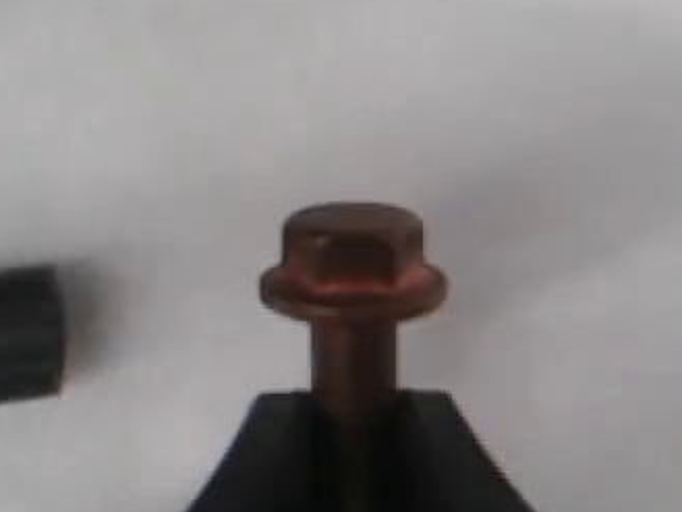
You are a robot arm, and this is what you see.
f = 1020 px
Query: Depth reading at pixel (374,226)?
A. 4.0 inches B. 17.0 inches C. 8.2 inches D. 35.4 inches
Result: A.
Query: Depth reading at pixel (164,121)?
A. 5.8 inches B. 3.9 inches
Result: A.
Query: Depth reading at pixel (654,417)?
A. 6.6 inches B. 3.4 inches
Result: A.
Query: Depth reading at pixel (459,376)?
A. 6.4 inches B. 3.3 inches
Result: A.
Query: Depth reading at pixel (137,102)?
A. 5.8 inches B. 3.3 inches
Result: A.
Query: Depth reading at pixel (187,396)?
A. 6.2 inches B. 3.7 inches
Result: A.
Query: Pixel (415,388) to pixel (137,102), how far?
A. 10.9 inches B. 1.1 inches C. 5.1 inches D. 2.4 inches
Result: D.
